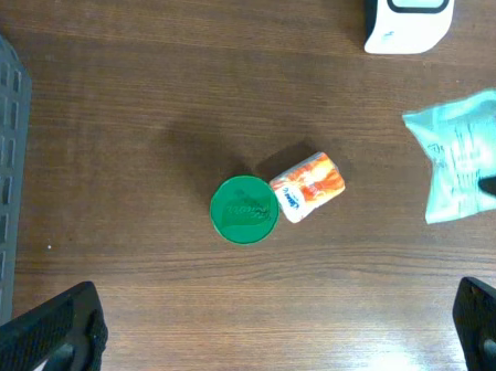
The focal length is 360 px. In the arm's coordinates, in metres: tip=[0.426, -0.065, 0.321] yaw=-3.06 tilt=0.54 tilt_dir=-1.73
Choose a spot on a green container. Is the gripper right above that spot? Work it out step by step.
Green container: at (243, 201)
Going straight down, the gripper lands at: (243, 225)
Error right in the picture ≈ 0.000 m
Error up in the picture ≈ 0.023 m
Picture right, in the arm's axes = (cos(yaw), sin(yaw)) = (cos(-3.06), sin(-3.06)) = (-0.997, -0.082)
Picture up, in the arm's axes = (-sin(yaw), cos(yaw)) = (0.082, -0.997)
Move = error right × picture right + error up × picture up = 0.000 × (-0.997, -0.082) + 0.023 × (0.082, -0.997) = (0.002, -0.023) m
Goal = tip + move = (0.426, -0.065) + (0.002, -0.023) = (0.428, -0.088) m
Distance to move = √(0.002² + (-0.023)²) = 0.023 m
Lined up (within 0.02 m)? 0.023 ≥ 0.02, so no
